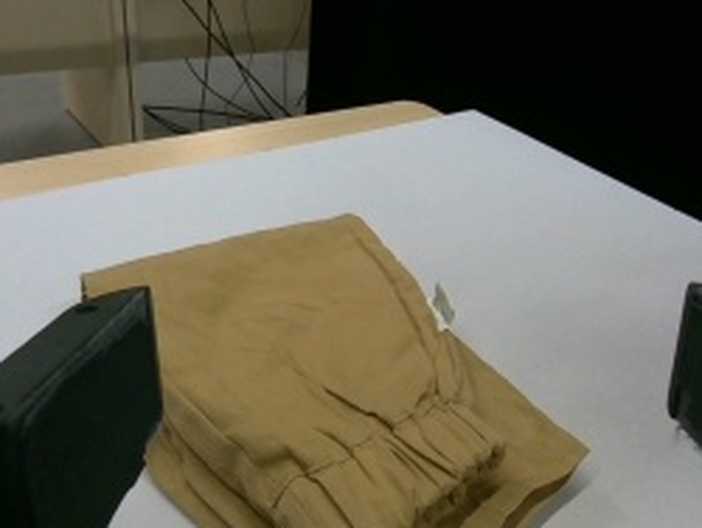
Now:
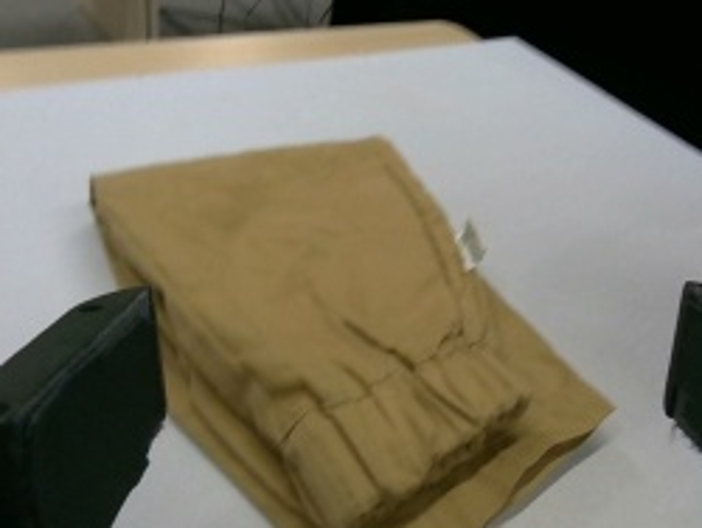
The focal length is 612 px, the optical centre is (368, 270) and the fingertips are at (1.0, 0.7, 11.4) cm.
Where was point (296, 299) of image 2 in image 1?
[278, 372]
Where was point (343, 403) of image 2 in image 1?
[328, 466]
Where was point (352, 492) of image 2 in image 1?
out of view
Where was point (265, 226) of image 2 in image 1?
[247, 307]
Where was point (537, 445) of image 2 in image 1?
[518, 491]
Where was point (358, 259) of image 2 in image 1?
[336, 330]
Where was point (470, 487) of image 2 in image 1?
out of view
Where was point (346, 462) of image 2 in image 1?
[332, 522]
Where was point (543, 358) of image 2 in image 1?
[517, 408]
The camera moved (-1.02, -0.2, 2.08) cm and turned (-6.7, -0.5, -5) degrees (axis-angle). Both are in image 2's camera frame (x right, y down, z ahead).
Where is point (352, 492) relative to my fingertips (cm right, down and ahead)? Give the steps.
In image 1: out of view, so can't triangulate
Depth by eye ≈ 20.4 cm
Right of the camera = (x − centre x) × depth ÷ focal length = (352 − 368) × 20.4 ÷ 612 = -0.5 cm
Down from the camera = (y − centre y) × depth ÷ focal length = (492 − 270) × 20.4 ÷ 612 = 7.4 cm
Offset = (right, down, depth) − fingertips = (-0.5, 7.4, 20.4) − (1.0, 0.7, 11.4) = (-1.5, 6.7, 9.0) cm
If I closed now, would that point be between the fingertips? no
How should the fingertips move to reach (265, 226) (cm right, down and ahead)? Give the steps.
In image 1: (247, 307)
Lens distortion: small
With the camera's turn undone = (247, 307) rotated by (6.7, 0.5, 5) degrees = (253, 225)
Parallax in x = 253 − 265 = -12 px
Pixels from centre = 253 − 368 = -115 px
Depth = (focal length × move right − pixels from centre × move ahead) ÷ parallax = (612 × (-1.02) − (-115) × 2.08) ÷ (-12) = (-624.24 − (-239.2)) ÷ (-12) = -385.04 ÷ (-12) = 32.1 cm
Right of the camera = (x − centre x) × depth ÷ focal length = (265 − 368) × 32.1 ÷ 612 = -5.4 cm
Down from the camera = (y − centre y) × depth ÷ focal length = (226 − 270) × 32.1 ÷ 612 = -2.3 cm
Offset = (right, down, depth) − fingertips = (-5.4, -2.3, 32.1) − (1.0, 0.7, 11.4) = (-6.4, -3.0, 20.7) cm
If I closed now, would that point be between the fingertips? no
